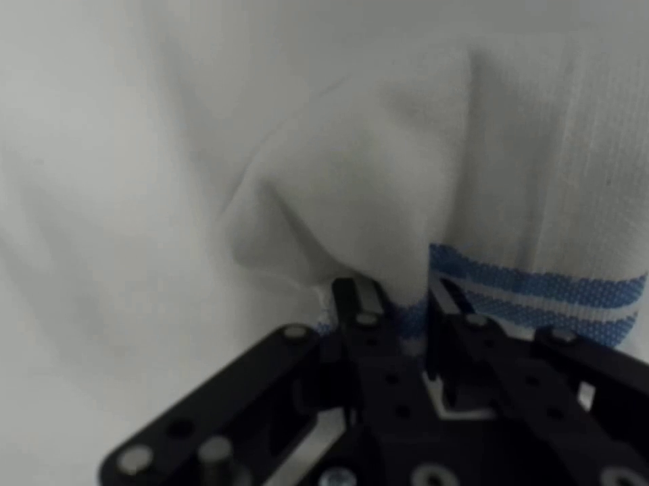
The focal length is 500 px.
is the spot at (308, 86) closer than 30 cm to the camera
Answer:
yep
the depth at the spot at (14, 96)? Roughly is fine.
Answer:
16 cm
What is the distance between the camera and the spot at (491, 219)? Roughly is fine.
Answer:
15 cm
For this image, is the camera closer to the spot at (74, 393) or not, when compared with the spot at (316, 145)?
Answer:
nope
